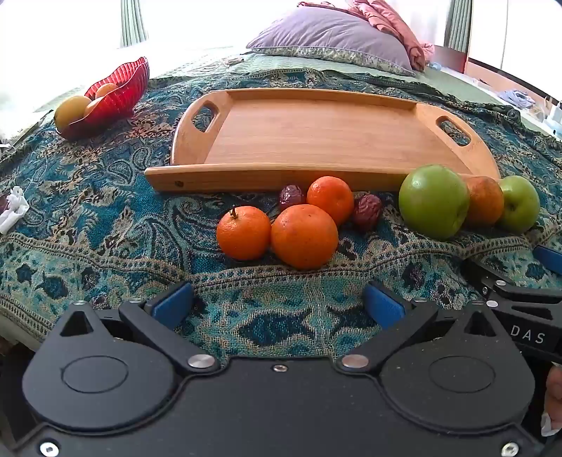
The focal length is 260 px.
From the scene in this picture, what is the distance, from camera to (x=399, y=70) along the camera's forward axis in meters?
0.76

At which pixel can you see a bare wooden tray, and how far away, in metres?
[316,137], 0.282 metres

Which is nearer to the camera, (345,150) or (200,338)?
(200,338)

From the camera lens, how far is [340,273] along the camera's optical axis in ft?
0.51

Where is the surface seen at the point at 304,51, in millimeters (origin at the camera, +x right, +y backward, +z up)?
(98, -864, 663)

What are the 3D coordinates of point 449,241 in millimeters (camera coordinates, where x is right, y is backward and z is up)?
(129, -169, -15)

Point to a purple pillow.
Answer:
[334, 35]

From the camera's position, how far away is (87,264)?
0.495 ft

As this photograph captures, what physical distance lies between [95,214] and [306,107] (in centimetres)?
31.2

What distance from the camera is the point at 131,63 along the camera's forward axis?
1.355 feet

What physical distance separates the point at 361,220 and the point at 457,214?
0.243ft

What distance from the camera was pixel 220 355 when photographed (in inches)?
4.54

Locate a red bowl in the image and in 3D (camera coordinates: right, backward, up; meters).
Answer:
(119, 95), at (-0.253, -0.324, 0.200)

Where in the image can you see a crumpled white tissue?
(12, 209)

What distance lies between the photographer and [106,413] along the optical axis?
34 millimetres

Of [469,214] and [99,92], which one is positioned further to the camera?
[99,92]

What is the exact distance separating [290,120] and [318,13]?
928mm

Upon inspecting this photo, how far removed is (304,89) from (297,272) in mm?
334

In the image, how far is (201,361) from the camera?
0.06 metres

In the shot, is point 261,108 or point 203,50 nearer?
point 261,108

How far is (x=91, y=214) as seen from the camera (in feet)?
0.62

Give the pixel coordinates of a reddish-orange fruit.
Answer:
(485, 200)
